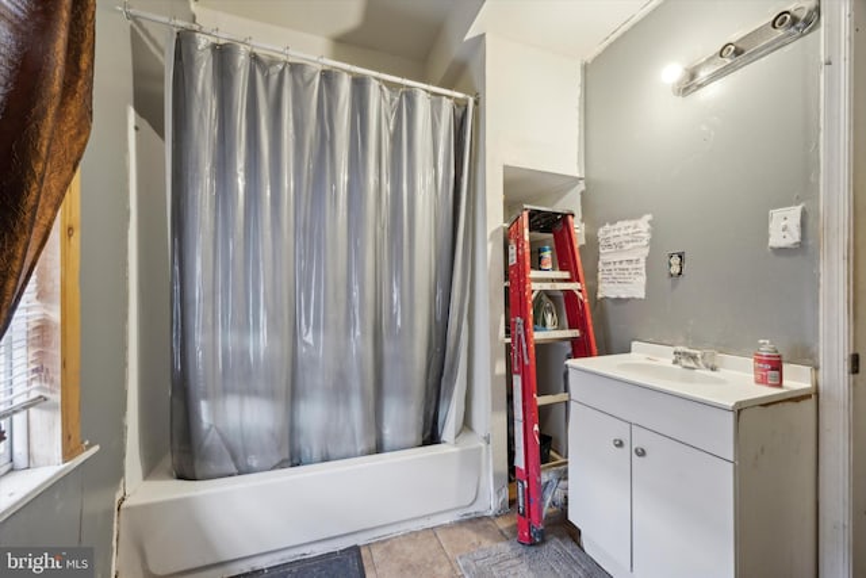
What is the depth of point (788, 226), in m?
0.998
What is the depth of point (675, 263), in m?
1.307
